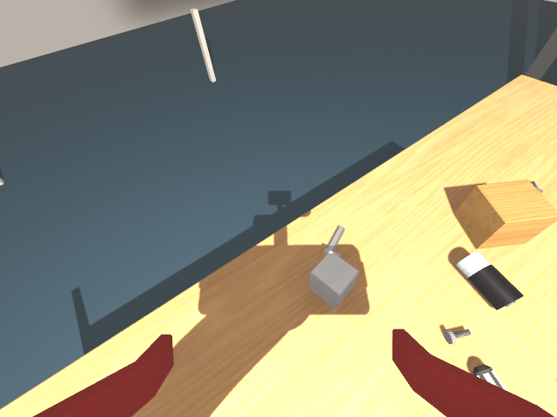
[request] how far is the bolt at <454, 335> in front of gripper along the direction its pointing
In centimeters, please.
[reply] About 10.0 centimeters
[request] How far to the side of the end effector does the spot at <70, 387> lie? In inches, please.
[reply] Left: 7.5 inches
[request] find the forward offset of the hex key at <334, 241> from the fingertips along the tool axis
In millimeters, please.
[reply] About 176 millimeters
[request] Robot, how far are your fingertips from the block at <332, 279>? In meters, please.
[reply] About 0.120 meters
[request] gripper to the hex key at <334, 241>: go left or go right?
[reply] Right
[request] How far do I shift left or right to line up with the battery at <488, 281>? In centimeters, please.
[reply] Right: 19.6 centimeters
